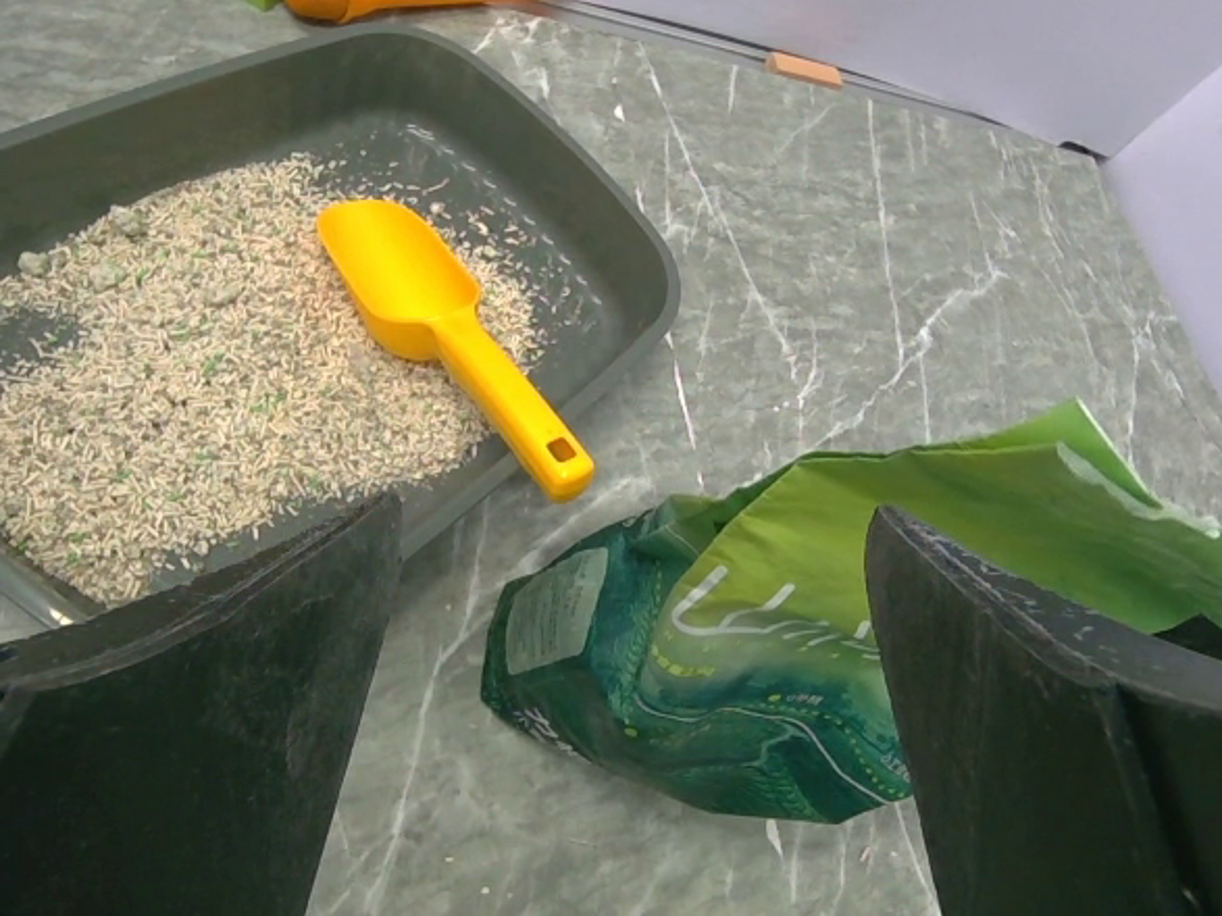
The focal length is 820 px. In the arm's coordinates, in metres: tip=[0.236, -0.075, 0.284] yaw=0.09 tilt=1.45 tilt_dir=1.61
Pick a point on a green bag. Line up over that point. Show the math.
Green bag: at (692, 650)
Spot straight below the gripper: (401, 752)
Gap right in the picture ≈ 0.065 m
Gap up in the picture ≈ 0.012 m
Picture right, in the arm's axes = (cos(yaw), sin(yaw)) = (cos(0.09), sin(0.09)) = (0.996, 0.090)
Picture up, in the arm's axes = (-sin(yaw), cos(yaw)) = (-0.090, 0.996)
Move = gap right × picture right + gap up × picture up = 0.065 × (0.996, 0.090) + 0.012 × (-0.090, 0.996) = (0.064, 0.018) m
New position = tip + move = (0.236, -0.075) + (0.064, 0.018) = (0.300, -0.057) m
Length of the move = √(0.064² + 0.018²) = 0.066 m
Lined up before moving (within 0.02 m)? 0.066 ≥ 0.02, so no
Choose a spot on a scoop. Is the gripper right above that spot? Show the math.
Scoop: at (413, 290)
Spot straight below the gripper: (401, 752)
Gap right in the picture ≈ -0.041 m
Gap up in the picture ≈ 0.207 m
Picture right, in the arm's axes = (cos(yaw), sin(yaw)) = (cos(0.09), sin(0.09)) = (0.996, 0.090)
Picture up, in the arm's axes = (-sin(yaw), cos(yaw)) = (-0.090, 0.996)
Move = gap right × picture right + gap up × picture up = -0.041 × (0.996, 0.090) + 0.207 × (-0.090, 0.996) = (-0.059, 0.202) m
New position = tip + move = (0.236, -0.075) + (-0.059, 0.202) = (0.177, 0.127) m
Length of the move = √((-0.059)² + 0.202²) = 0.210 m
Lined up (within 0.02 m)? 0.210 ≥ 0.02, so no
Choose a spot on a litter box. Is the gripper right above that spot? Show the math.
Litter box: at (400, 105)
Spot straight below the gripper: (401, 752)
Gap right in the picture ≈ -0.073 m
Gap up in the picture ≈ 0.371 m
Picture right, in the arm's axes = (cos(yaw), sin(yaw)) = (cos(0.09), sin(0.09)) = (0.996, 0.090)
Picture up, in the arm's axes = (-sin(yaw), cos(yaw)) = (-0.090, 0.996)
Move = gap right × picture right + gap up × picture up = -0.073 × (0.996, 0.090) + 0.371 × (-0.090, 0.996) = (-0.106, 0.363) m
New position = tip + move = (0.236, -0.075) + (-0.106, 0.363) = (0.130, 0.288) m
Length of the move = √((-0.106)² + 0.363²) = 0.378 m
Lined up (within 0.02 m)? 0.378 ≥ 0.02, so no
